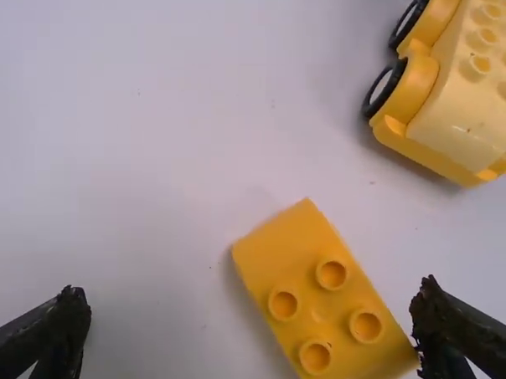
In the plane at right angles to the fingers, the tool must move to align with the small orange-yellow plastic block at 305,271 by 0.018 meters right and 0.007 meters up.
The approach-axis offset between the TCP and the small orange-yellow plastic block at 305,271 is 0.007 meters.
